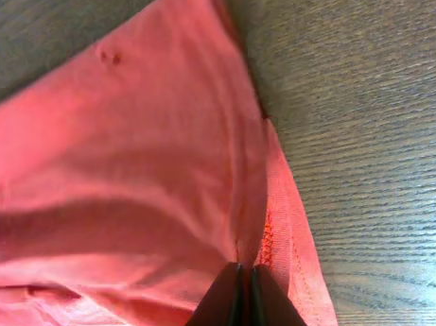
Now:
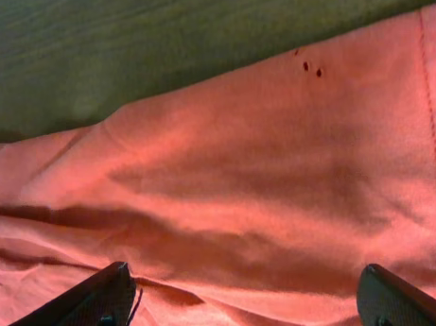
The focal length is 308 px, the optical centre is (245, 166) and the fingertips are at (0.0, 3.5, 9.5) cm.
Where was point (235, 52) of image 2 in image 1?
[57, 51]
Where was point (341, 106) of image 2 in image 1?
[144, 86]
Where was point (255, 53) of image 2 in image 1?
[72, 49]
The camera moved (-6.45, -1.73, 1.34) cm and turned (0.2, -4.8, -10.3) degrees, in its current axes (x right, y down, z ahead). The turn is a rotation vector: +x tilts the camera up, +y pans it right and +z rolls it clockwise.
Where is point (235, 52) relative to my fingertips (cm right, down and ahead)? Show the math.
Same point in image 1: (57, 51)
Lens distortion: small
Corrected for the turn = (57, 51) rotated by (-0.2, 4.8, 10.3) degrees = (113, 29)
Shift in x = 113 − 235 = -122 px
Pixels from centre = 113 − 245 = -132 px
Depth = (focal length × move right − pixels from centre × move ahead) / shift = (308 × (-6.45) − (-132) × 1.34) / (-122) = (-1986.6 − (-176.88)) / (-122) = -1809.72 / (-122) = 14.8 cm
Right of the camera = (x − centre x) × depth / focal length = (235 − 245) × 14.8 / 308 = -0.5 cm
Down from the camera = (y − centre y) × depth / focal length = (52 − 166) × 14.8 / 308 = -5.5 cm
From the fingertips = (right, down, depth) − fingertips = (-0.5, -5.5, 14.8) − (0.0, 3.5, 9.5) = (-0.5, -9.0, 5.3) cm
Between the fingers? no
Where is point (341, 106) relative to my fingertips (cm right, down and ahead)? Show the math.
Same point in image 1: (144, 86)
Lens distortion: small
Corrected for the turn = (144, 86) rotated by (-0.2, 4.8, 10.3) degrees = (187, 75)
Shift in x = 187 − 341 = -154 px
Pixels from centre = 187 − 245 = -58 px
Depth = (focal length × move right − pixels from centre × move ahead) / shift = (308 × (-6.45) − (-58) × 1.34) / (-154) = (-1986.6 − (-77.72)) / (-154) = -1908.88 / (-154) = 12.4 cm
Right of the camera = (x − centre x) × depth / focal length = (341 − 245) × 12.4 / 308 = 3.9 cm
Down from the camera = (y − centre y) × depth / focal length = (106 − 166) × 12.4 / 308 = -2.4 cm
From the fingertips = (right, down, depth) − fingertips = (3.9, -2.4, 12.4) − (0.0, 3.5, 9.5) = (3.9, -5.9, 2.9) cm
Between the fingers? no
